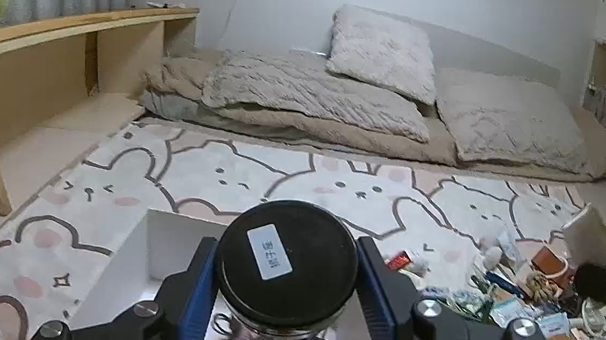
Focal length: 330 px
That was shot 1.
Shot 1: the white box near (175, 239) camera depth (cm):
37.8
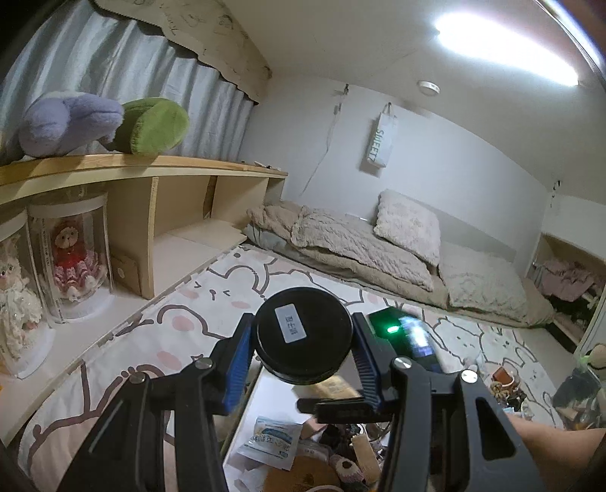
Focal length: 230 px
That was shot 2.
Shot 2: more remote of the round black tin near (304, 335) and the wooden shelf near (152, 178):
wooden shelf
